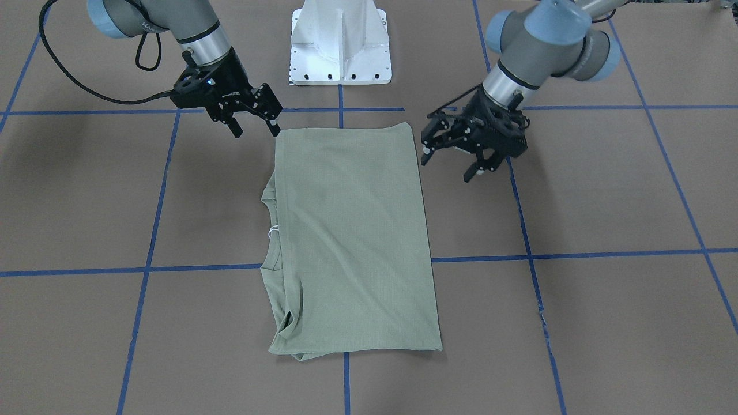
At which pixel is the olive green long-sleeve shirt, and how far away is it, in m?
(347, 261), 0.814 m
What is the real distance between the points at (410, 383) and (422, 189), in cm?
40.8
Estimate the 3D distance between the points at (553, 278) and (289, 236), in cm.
56.4
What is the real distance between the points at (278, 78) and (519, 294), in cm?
77.8
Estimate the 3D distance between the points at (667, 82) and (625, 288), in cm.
63.1
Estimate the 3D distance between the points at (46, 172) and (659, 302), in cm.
135.5
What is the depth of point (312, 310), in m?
0.784
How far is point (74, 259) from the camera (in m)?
0.815
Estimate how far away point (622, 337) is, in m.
0.794
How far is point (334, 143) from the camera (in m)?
0.934
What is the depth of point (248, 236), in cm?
84.8
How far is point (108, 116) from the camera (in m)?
0.961
